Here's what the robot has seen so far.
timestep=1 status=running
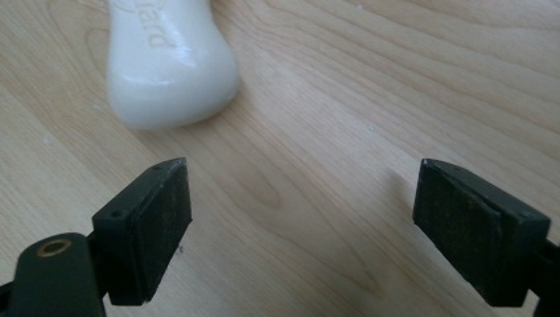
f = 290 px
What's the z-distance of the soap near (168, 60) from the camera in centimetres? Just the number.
9.9
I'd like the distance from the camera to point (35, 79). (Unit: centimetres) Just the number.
13.9
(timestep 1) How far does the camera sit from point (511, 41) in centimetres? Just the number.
11.4
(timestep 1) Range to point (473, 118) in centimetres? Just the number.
11.1
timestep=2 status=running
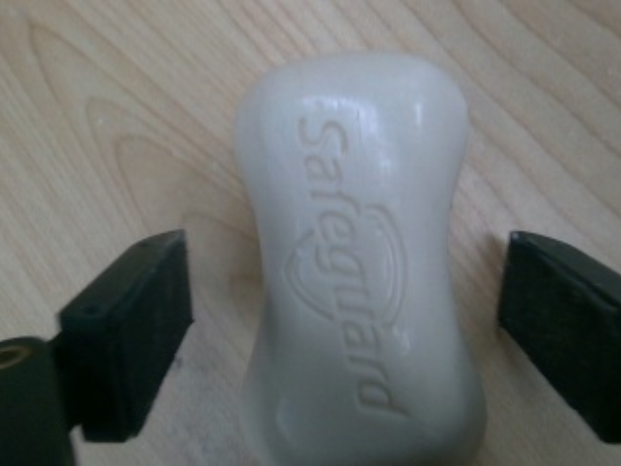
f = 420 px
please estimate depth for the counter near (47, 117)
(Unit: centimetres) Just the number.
12.3
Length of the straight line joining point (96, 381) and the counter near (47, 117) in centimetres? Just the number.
9.4
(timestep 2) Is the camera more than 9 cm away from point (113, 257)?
Yes.
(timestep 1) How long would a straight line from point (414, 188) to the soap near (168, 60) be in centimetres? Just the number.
10.1
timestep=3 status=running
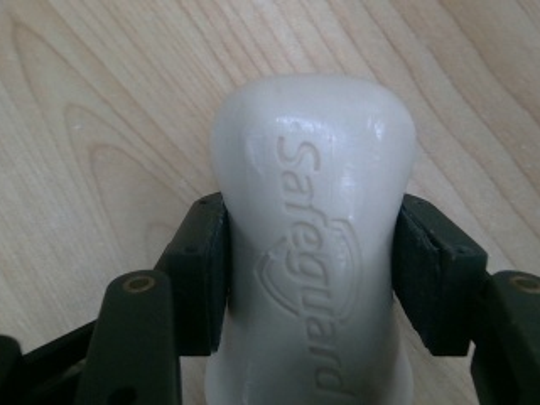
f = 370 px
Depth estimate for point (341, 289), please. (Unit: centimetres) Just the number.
7.1
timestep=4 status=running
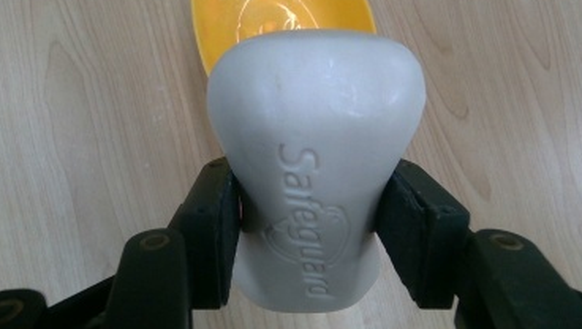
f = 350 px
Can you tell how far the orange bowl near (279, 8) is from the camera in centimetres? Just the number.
19.2
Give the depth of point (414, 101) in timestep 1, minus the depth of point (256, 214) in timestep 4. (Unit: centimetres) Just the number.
2.8
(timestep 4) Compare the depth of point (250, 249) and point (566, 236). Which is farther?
point (566, 236)
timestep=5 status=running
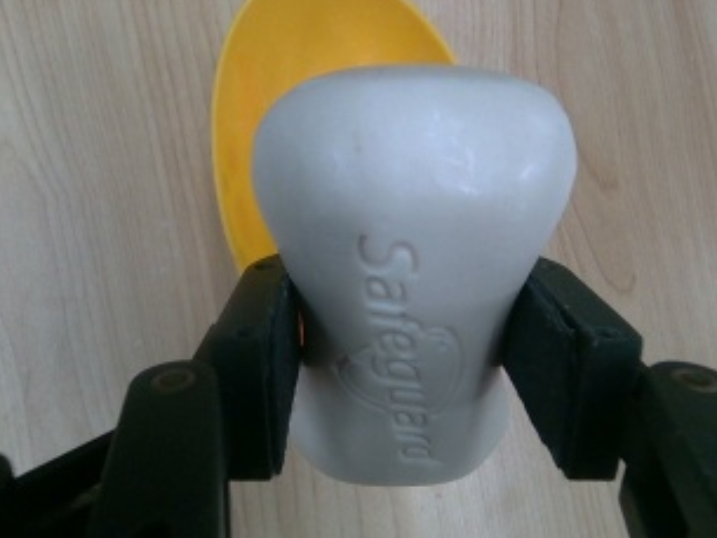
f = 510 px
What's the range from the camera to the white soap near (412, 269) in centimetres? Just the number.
7.6
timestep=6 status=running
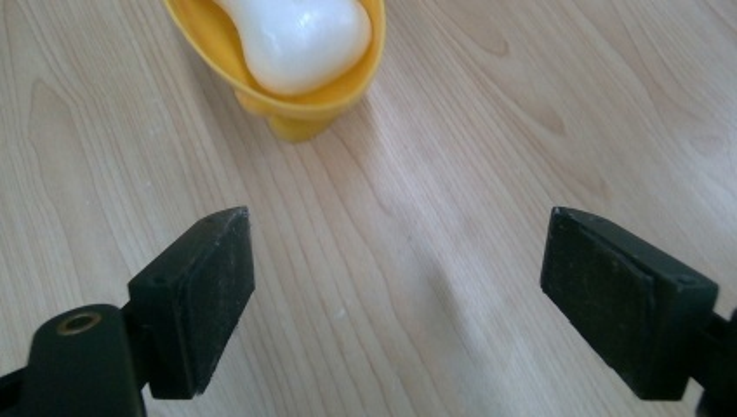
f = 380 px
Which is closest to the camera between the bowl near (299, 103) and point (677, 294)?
point (677, 294)
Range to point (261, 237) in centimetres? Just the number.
17.3
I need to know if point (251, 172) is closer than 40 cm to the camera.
Yes.
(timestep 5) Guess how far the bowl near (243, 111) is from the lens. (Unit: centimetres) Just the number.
16.8
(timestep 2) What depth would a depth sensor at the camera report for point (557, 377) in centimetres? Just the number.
7.3
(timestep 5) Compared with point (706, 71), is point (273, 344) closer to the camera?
Yes.
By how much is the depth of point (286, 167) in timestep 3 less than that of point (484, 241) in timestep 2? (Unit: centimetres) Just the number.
3.3
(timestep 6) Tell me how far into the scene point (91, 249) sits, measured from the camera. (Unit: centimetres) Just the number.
17.3
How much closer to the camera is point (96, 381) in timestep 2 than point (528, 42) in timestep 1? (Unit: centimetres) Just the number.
5.0
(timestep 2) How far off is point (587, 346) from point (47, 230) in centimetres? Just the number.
13.2
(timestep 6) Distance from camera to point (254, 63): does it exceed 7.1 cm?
Yes.
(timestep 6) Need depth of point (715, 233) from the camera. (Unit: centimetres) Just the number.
16.8
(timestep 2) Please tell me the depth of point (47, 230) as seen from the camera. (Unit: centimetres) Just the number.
12.1
